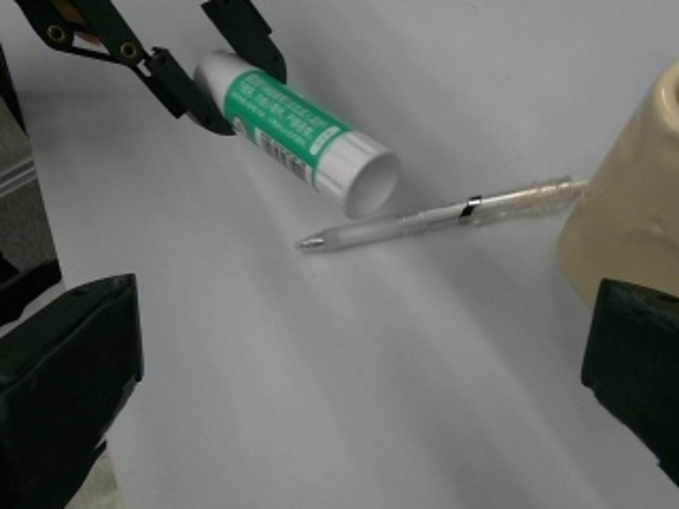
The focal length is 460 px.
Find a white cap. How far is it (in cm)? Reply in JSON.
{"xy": [359, 164], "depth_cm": 14.1}
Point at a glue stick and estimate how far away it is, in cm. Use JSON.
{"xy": [327, 153], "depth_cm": 14.6}
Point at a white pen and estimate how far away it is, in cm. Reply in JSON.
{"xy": [544, 198], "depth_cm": 22.5}
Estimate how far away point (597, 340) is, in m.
0.09
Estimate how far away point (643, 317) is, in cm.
7.6
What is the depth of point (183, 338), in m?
0.24
